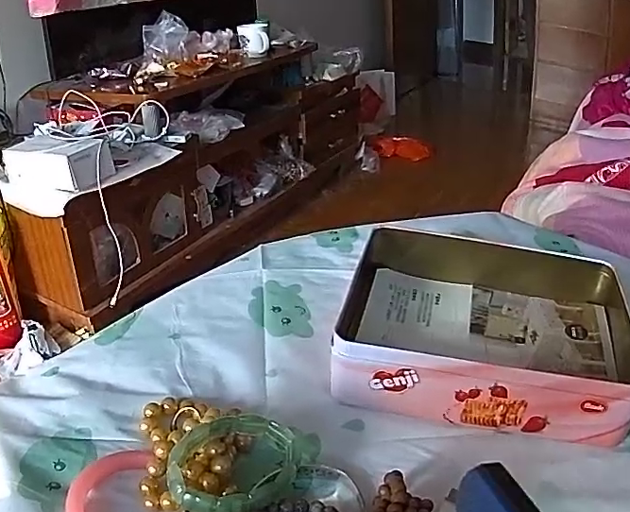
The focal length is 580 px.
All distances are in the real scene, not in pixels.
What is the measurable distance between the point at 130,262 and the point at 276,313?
1.020 m

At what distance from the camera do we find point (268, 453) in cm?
31.7

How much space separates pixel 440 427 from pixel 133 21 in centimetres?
155.9

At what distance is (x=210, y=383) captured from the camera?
0.359 m

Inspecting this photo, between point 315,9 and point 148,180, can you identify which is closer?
point 148,180

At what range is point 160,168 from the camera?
1350 millimetres

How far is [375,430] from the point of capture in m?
0.333

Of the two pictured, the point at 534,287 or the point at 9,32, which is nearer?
the point at 534,287

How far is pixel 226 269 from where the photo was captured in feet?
1.562

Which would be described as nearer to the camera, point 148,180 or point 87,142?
point 87,142

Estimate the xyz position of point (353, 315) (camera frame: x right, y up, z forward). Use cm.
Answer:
(2.7, -4.0, 39.7)

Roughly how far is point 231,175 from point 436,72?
276.0 centimetres

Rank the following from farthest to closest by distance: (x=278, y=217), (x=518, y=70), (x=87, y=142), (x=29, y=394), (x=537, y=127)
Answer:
(x=518, y=70) > (x=537, y=127) > (x=278, y=217) > (x=87, y=142) > (x=29, y=394)

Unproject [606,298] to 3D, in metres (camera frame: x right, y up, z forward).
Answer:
(0.234, -0.029, 0.421)

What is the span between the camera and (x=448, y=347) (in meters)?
0.400

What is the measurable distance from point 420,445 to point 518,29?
4391 millimetres

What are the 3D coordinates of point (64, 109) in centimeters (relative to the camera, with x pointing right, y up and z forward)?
(-65.1, 40.4, 141.4)

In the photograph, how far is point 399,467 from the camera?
0.307m

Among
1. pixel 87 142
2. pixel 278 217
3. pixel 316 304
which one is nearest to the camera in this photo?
pixel 316 304

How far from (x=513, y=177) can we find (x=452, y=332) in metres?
2.148

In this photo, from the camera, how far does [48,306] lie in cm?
134.5

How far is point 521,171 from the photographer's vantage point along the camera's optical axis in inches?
96.85

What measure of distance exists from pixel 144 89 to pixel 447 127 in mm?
1966
